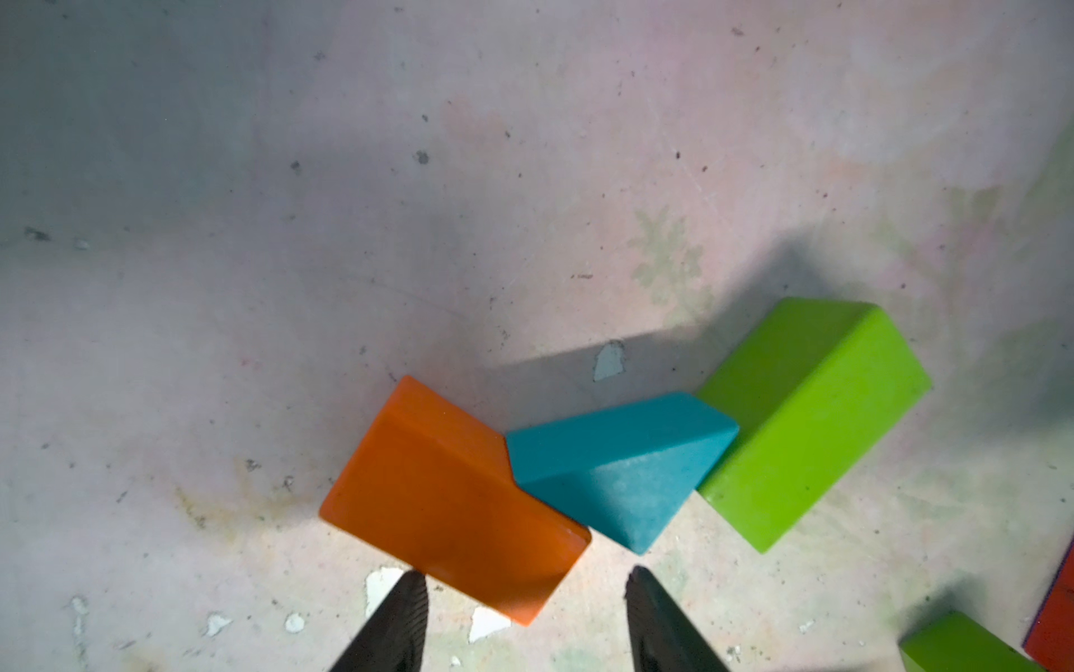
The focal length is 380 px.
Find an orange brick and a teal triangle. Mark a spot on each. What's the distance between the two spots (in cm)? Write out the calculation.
Orange brick: at (448, 494), depth ≈ 8.2 cm
Teal triangle: at (616, 465), depth ≈ 8.9 cm
Gap across the image ≈ 3.8 cm
Depth gap = 8.9 - 8.2 = 0.7 cm
Distance = √(gap across the image² + depth gap²) = √(3.8² + 0.7²) = 3.9 cm
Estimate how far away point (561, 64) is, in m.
0.09
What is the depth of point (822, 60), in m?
0.10
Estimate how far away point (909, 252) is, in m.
0.12
